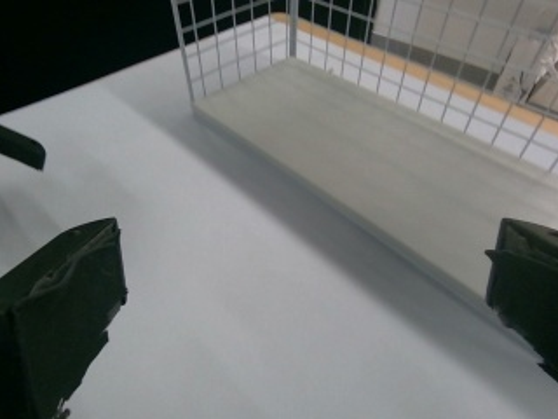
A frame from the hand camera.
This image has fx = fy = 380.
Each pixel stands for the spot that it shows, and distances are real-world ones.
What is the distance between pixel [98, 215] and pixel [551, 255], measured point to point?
0.318 m.
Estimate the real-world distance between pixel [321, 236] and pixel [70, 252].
0.236 m.
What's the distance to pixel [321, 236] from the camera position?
0.298 m.
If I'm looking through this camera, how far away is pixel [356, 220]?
0.296 m.
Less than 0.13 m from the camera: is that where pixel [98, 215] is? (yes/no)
No.
